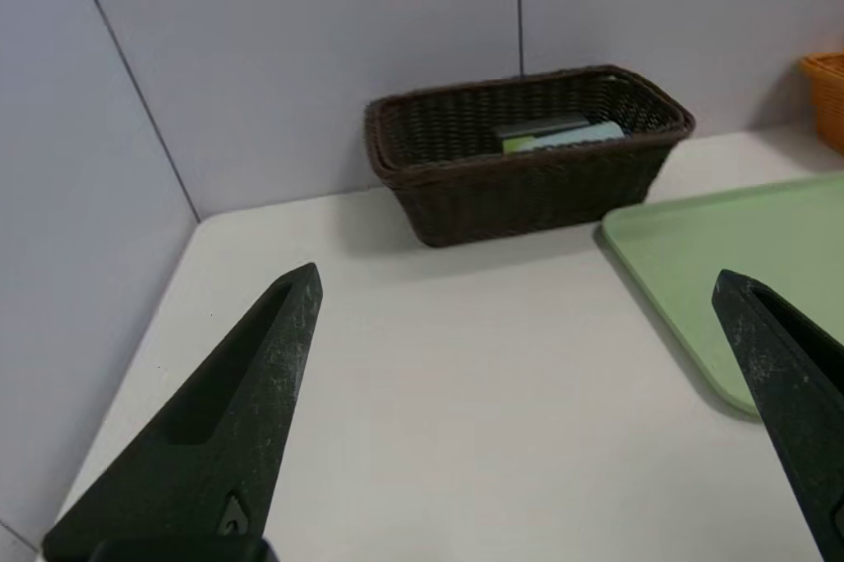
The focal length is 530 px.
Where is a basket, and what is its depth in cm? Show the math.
Location: (477, 194)
Edges: (379, 177), (693, 127)
Span in the image = sqrt((693 - 379)**2 + (177 - 127)**2) = 318 px
Actual span ~ 27.4 cm
Distance from the camera = focal length * actual span / span in the image = 530 * 27.4 / 318 = 45.7 cm
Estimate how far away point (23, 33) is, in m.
0.381
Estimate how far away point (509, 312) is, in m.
0.439
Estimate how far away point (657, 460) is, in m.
0.317
